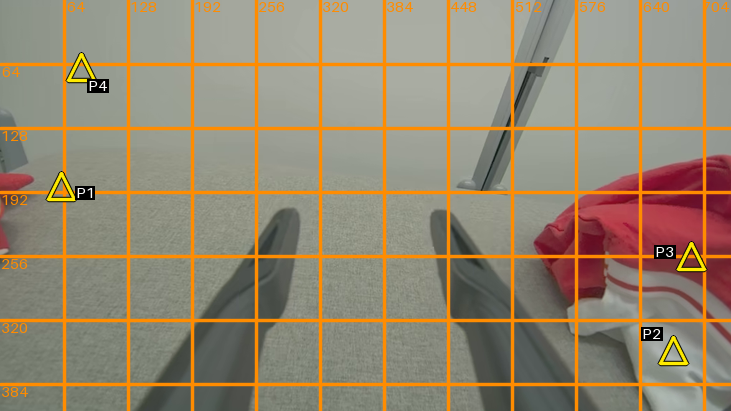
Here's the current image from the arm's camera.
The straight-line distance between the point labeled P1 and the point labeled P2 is 0.489 m.
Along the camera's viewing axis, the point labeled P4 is 0.657 m out.
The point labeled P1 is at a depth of 0.318 m.
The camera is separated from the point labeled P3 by 0.185 m.
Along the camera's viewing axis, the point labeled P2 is 0.202 m out.
